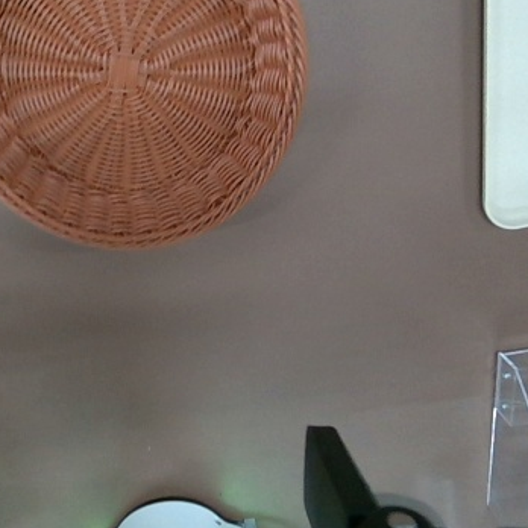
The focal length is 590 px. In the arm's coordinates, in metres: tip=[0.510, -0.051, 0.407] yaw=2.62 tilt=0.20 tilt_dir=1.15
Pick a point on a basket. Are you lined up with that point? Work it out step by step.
Basket: pixel (123, 56)
Going straight down, the gripper lands at: (154, 148)
Offset right in the picture ≈ -0.025 m
Offset up in the picture ≈ 0.079 m
Picture right, in the arm's axes = (cos(yaw), sin(yaw)) = (cos(2.62), sin(2.62)) = (-0.867, 0.498)
Picture up, in the arm's axes = (-sin(yaw), cos(yaw)) = (-0.498, -0.867)
Move = offset right * picture right + offset up * picture up = -0.025 * (-0.867, 0.498) + 0.079 * (-0.498, -0.867) = (-0.018, -0.081) m
Target = tip + move = (0.510, -0.051) + (-0.018, -0.081) = (0.492, -0.132) m
Distance to move = sqrt((-0.018)^2 + (-0.081)^2) = 0.083 m
Lined up (within 0.02 m)? 0.083 >= 0.02, so no
